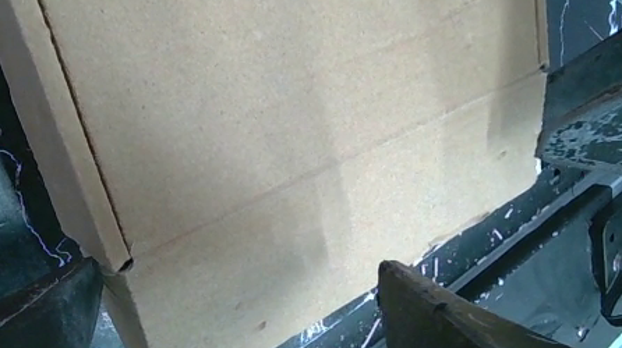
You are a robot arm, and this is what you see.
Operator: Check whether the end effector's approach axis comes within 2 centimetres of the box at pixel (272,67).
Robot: Nope.
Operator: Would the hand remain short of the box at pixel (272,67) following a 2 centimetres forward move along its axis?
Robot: Yep.
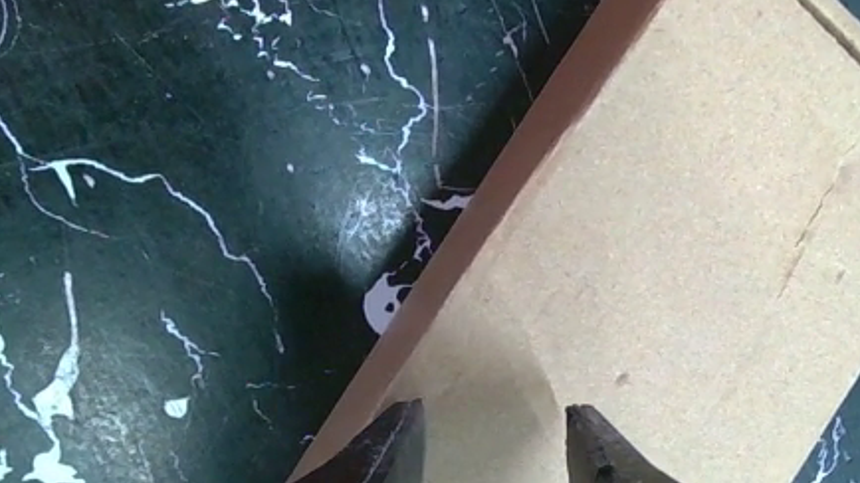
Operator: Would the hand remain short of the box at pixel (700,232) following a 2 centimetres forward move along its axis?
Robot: Yep.
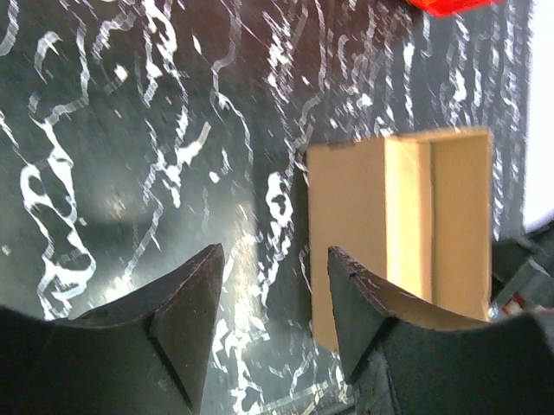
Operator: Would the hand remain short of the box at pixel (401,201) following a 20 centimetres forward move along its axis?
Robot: Nope.
